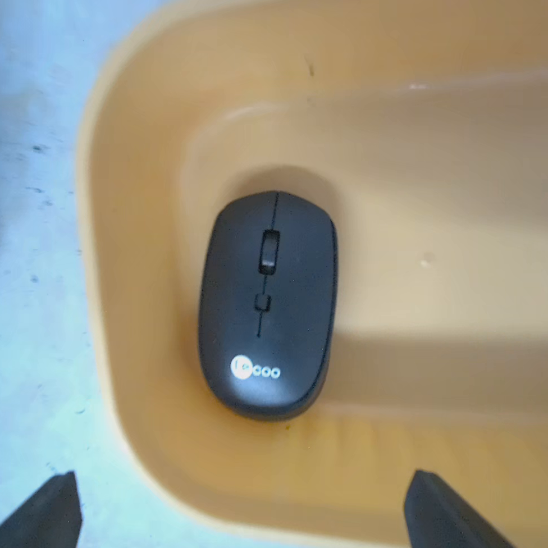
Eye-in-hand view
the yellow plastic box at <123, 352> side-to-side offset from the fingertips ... 4.5 cm left
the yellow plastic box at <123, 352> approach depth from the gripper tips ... 4.6 cm
